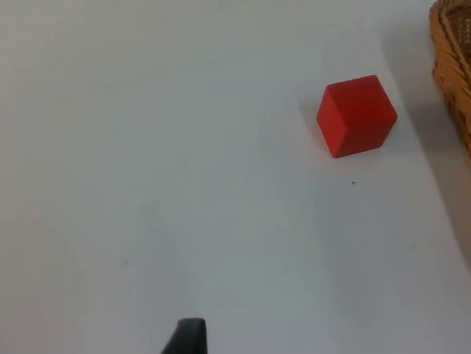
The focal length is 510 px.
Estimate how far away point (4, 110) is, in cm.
48.7
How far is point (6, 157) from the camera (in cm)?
46.3
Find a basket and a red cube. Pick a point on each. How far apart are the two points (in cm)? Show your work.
Basket: pixel (457, 20), depth ≈ 48.8 cm
Red cube: pixel (357, 116), depth ≈ 43.6 cm
Difference across the image ≈ 14.7 cm
Depth difference = 48.8 - 43.6 = 5.2 cm
Total distance = √(difference across the image² + depth difference²) = √(14.7² + 5.2²) = 15.6 cm
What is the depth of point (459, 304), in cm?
41.6
